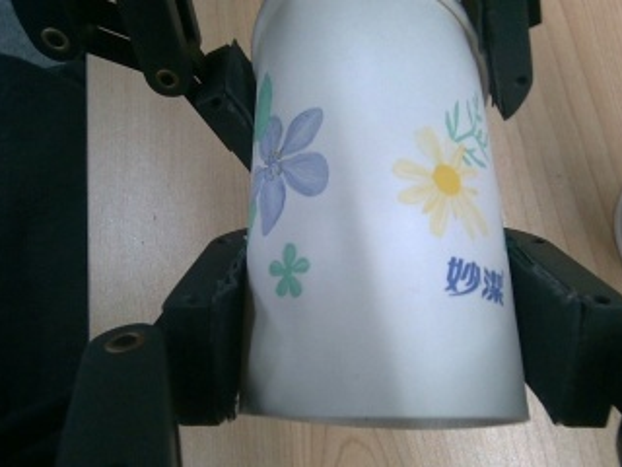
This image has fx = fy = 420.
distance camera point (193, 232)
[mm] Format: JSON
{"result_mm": 183}
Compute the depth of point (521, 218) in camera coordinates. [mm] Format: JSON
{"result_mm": 175}
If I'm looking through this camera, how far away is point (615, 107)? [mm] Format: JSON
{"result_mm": 183}
